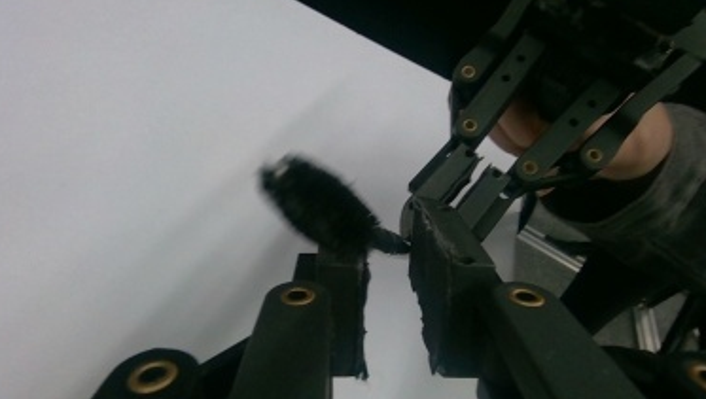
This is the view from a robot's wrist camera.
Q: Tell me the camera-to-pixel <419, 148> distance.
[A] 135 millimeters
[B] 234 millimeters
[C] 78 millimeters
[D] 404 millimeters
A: [D]
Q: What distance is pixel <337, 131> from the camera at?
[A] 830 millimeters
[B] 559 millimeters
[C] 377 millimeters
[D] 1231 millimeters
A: [C]
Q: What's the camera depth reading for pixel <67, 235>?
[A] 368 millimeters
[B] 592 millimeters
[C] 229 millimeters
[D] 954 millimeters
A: [C]
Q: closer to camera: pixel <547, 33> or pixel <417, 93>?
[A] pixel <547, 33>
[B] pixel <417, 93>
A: [A]
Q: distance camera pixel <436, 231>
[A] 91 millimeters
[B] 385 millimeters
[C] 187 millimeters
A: [A]
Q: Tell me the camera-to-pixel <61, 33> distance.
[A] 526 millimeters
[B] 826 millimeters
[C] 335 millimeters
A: [C]
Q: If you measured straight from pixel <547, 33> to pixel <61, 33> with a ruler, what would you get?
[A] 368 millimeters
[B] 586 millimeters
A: [A]
